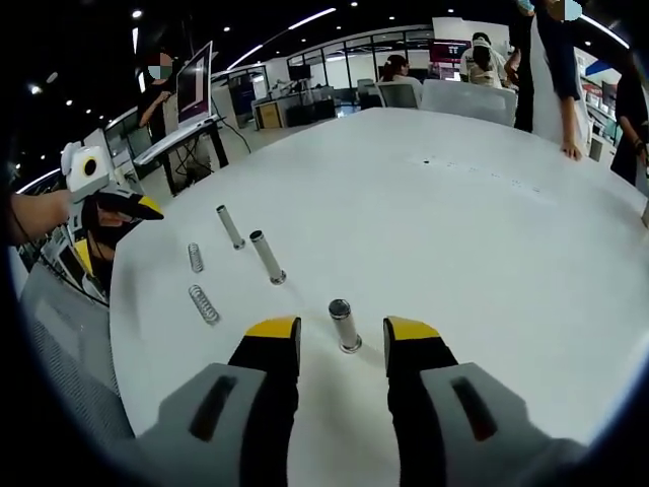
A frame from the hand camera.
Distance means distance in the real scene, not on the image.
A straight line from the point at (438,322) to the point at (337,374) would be 8.7 centimetres long.
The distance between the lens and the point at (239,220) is 31.9 centimetres.
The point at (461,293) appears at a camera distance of 16.0 centimetres.
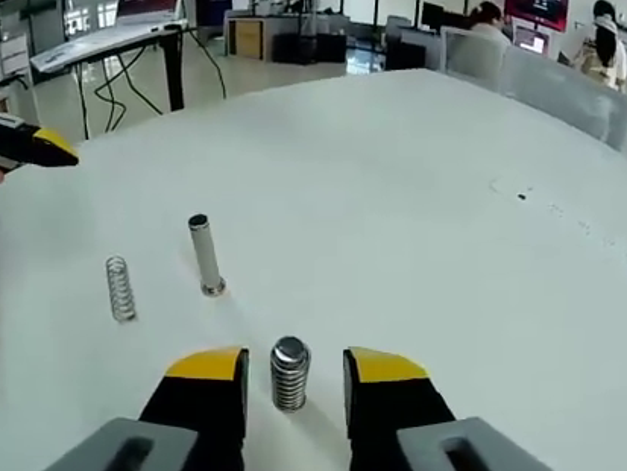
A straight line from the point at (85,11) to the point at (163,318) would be 575.6 centimetres long.
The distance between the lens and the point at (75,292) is 19.3 centimetres.
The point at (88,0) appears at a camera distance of 308.8 centimetres.
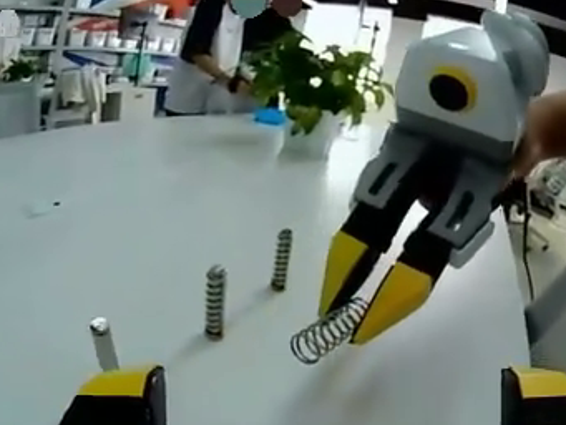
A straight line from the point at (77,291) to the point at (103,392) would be 22.4 centimetres long.
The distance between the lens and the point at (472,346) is 27.0 centimetres.
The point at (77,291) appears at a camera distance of 26.6 centimetres.
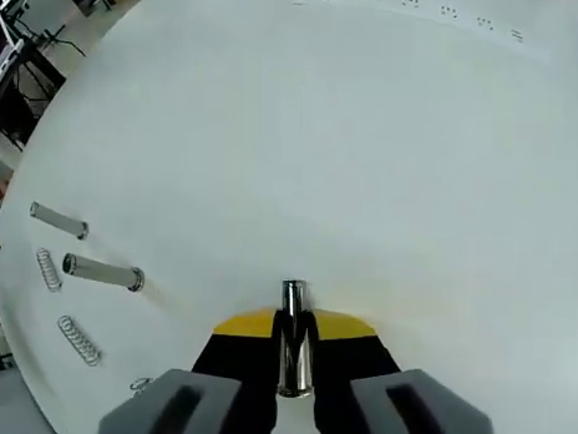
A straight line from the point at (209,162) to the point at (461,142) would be 16.8 centimetres long.
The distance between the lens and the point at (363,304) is 12.0 centimetres.
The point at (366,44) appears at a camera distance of 18.9 centimetres.
